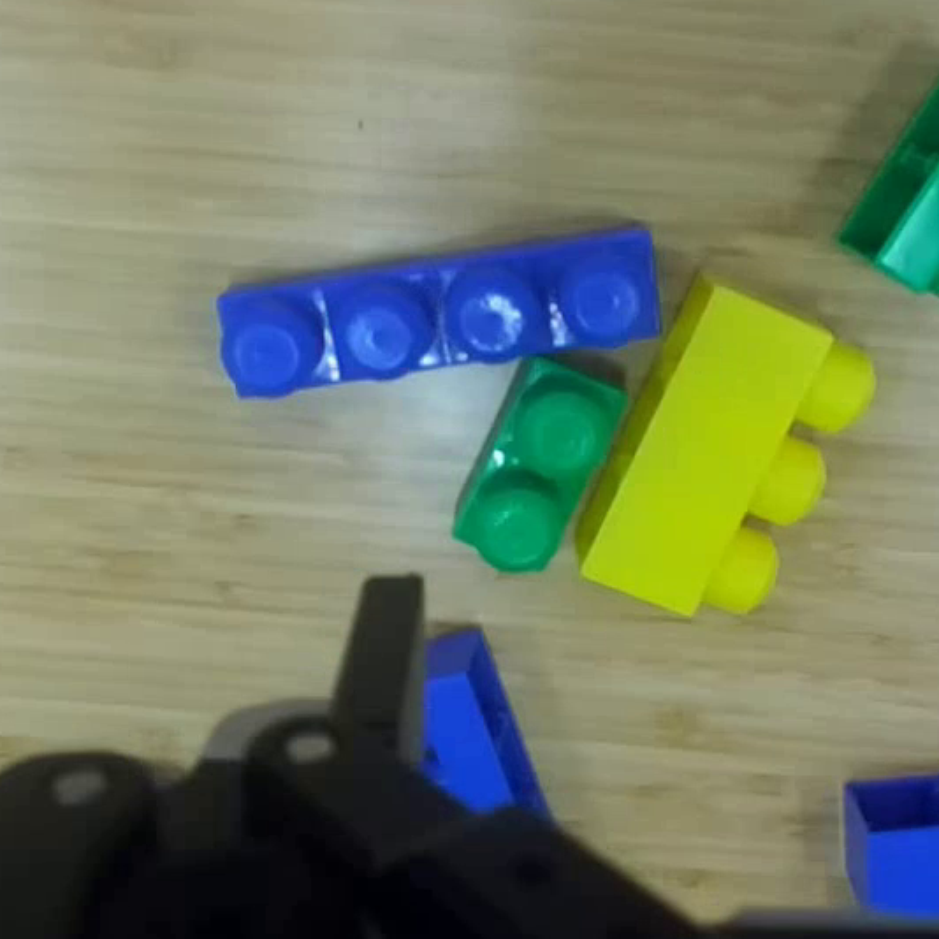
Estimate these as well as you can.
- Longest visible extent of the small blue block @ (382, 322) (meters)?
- 0.124 m.
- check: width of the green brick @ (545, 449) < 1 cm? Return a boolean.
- False
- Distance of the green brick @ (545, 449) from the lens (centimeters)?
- 37.6 cm.
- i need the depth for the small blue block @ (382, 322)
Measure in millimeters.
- 360 mm.
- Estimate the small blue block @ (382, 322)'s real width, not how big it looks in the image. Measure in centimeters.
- 3.1 cm.
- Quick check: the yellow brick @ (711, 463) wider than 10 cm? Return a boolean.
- False
